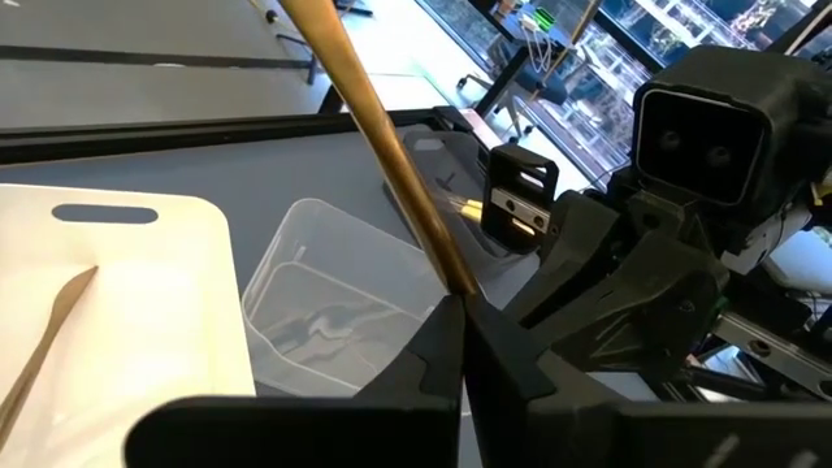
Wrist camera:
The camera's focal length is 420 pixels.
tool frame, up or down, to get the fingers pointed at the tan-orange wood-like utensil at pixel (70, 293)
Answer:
Shift down.
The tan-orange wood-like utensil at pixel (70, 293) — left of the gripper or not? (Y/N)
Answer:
Y
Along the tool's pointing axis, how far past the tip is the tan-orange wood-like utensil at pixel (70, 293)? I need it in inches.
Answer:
That'd be 6.4 in.
